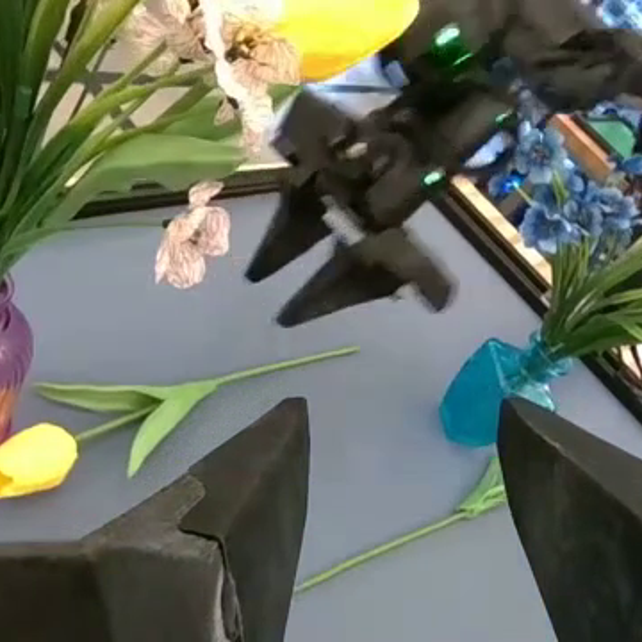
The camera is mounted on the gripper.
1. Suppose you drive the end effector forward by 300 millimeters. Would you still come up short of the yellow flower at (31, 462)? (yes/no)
no
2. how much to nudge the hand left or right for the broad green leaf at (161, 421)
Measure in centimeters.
left: 13.5 centimeters
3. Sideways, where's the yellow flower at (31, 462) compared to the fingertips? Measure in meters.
left: 0.175 meters
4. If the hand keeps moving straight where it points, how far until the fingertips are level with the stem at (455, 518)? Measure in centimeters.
30.7 centimeters
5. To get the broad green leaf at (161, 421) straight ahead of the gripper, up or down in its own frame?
down
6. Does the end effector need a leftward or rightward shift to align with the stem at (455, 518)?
right
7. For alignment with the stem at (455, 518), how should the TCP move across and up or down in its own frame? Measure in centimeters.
right: 7.6 centimeters, down: 26.4 centimeters
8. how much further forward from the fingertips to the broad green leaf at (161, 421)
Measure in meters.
0.234 meters
